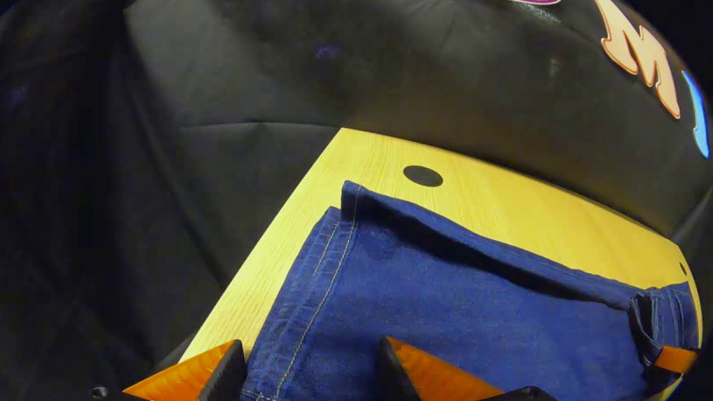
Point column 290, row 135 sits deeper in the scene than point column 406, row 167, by 0.081 meters.
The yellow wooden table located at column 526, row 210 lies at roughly 0.359 meters from the camera.
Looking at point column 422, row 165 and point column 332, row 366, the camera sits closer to point column 332, row 366.
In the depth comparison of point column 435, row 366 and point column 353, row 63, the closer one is point column 435, row 366.
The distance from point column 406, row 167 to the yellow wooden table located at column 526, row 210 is 0.194 meters.
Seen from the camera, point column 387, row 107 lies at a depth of 0.435 meters.
